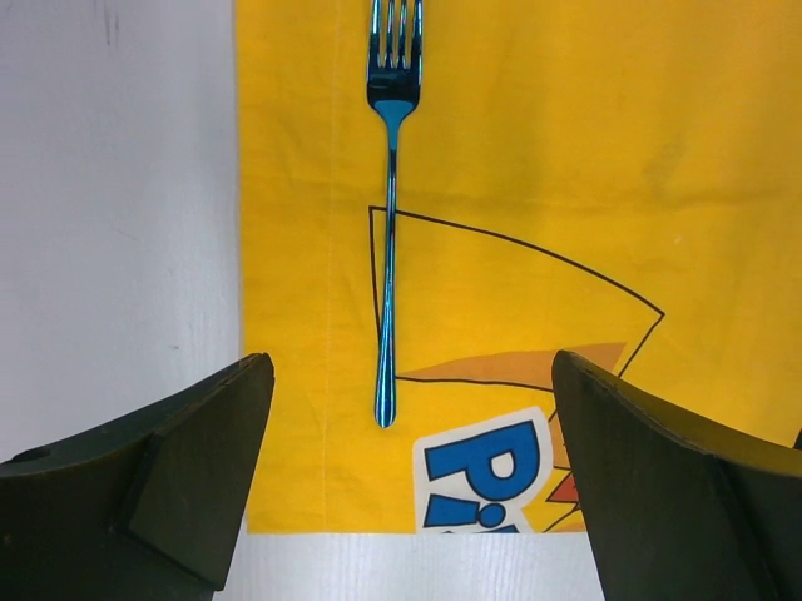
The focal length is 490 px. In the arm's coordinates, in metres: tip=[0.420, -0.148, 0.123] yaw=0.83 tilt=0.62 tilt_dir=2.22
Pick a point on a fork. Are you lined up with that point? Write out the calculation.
Fork: pixel (394, 75)
Where the gripper would land if it went straight down: (387, 288)
Error right in the image ≈ 0.004 m
Error up in the image ≈ 0.097 m
Image right, in the arm's axes = (cos(yaw), sin(yaw)) = (cos(0.83), sin(0.83)) = (0.675, 0.738)
Image up, in the arm's axes = (-sin(yaw), cos(yaw)) = (-0.738, 0.675)
Move = error right × image right + error up × image up = 0.004 × (0.675, 0.738) + 0.097 × (-0.738, 0.675) = (-0.069, 0.068) m
Target = tip + move = (0.420, -0.148) + (-0.069, 0.068) = (0.351, -0.080) m
Distance to move = √((-0.069)² + 0.068²) = 0.097 m
Lined up (within 0.02 m)? 0.097 ≥ 0.02, so no
